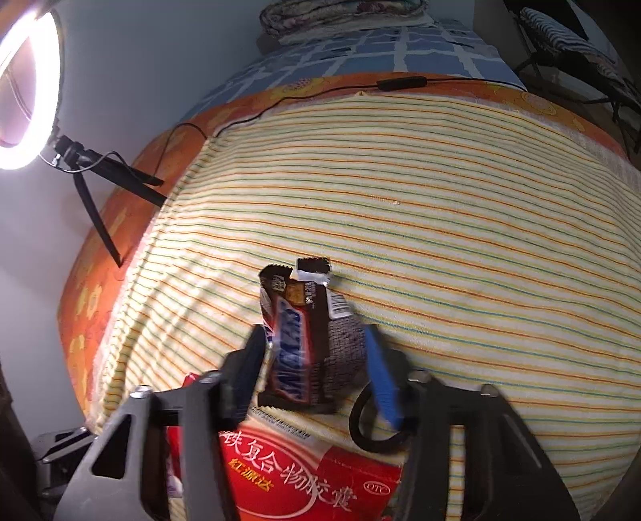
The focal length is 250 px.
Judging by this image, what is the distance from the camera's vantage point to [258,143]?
24.3 cm

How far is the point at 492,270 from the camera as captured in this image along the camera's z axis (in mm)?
113

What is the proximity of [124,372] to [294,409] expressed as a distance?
0.607ft

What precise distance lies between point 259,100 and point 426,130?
329 mm

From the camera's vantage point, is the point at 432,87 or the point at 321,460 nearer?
the point at 321,460

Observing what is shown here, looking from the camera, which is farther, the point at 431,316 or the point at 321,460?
the point at 431,316

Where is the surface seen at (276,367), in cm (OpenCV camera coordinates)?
(-1.7, 4.4, 10.1)

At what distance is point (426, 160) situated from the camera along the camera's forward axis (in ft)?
0.523

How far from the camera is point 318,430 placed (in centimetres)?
10.8

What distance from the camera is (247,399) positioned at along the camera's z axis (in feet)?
0.248

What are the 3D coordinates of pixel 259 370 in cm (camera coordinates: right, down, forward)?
(-2.3, 4.2, 9.2)

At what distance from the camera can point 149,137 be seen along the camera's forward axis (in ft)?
1.957

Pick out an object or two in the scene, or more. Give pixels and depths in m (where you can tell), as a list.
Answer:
- chocolate bar wrapper [297,341]: 0.104 m
- black hair tie [377,421]

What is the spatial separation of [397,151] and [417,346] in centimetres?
14.4

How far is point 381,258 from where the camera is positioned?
140mm

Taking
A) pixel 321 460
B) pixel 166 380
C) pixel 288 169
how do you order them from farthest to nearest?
pixel 288 169, pixel 166 380, pixel 321 460

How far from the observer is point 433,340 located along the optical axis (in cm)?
11.1

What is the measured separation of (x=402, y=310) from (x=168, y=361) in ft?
0.563
